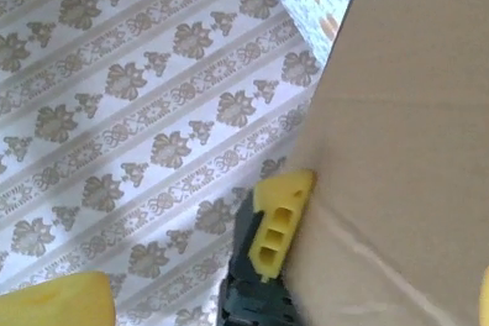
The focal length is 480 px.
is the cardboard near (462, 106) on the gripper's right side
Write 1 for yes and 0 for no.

1

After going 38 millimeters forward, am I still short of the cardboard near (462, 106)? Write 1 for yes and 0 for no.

1

